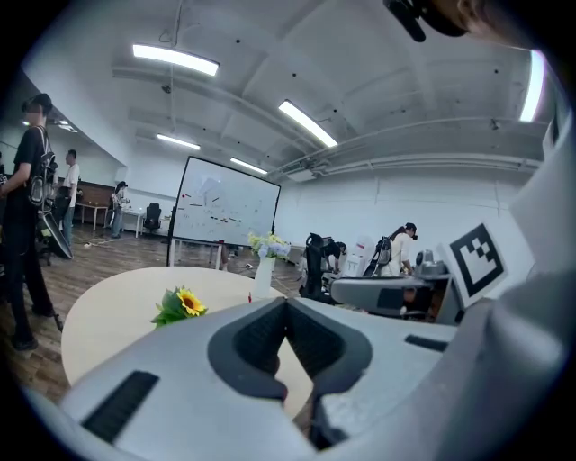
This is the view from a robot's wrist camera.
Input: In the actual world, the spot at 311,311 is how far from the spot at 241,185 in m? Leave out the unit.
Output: 1.65
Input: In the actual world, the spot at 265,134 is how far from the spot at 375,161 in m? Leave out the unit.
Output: 2.73
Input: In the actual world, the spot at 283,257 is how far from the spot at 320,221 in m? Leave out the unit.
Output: 3.13
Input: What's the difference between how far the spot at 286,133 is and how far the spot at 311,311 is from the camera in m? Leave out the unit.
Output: 2.70
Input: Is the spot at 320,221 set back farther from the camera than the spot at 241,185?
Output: yes
